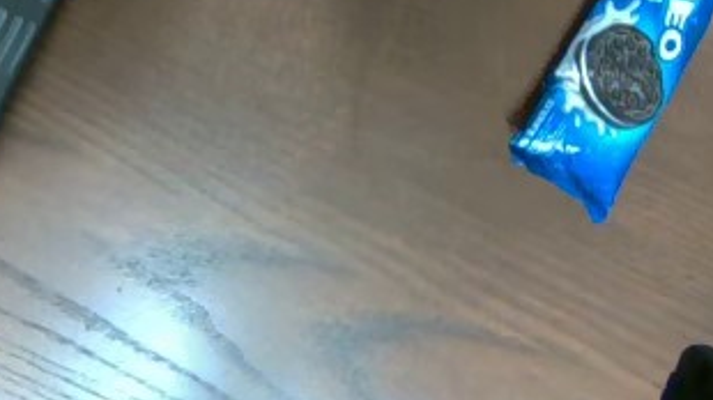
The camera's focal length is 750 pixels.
Prompt: i need the depth for the spot at [180, 56]
Answer in centimetres.
Response: about 36.0cm

Prompt: i need the depth for the spot at [228, 157]
Answer in centimetres.
Response: about 36.5cm

Prompt: i need the depth for the spot at [564, 201]
Answer in centimetres.
Response: about 38.0cm

Prompt: i need the depth for the spot at [123, 329]
Answer in centimetres.
Response: about 36.6cm

Prompt: i need the depth for the spot at [410, 194]
Answer in centimetres.
Response: about 37.3cm

Prompt: i need the depth for the spot at [233, 51]
Answer in centimetres.
Response: about 36.2cm

Prompt: camera to the spot at [297, 198] distance pls
Answer in centimetres.
Response: about 36.9cm

Prompt: Any idea how far the spot at [228, 157] is from the spot at [180, 56], in centimetres?
Response: about 5.6cm

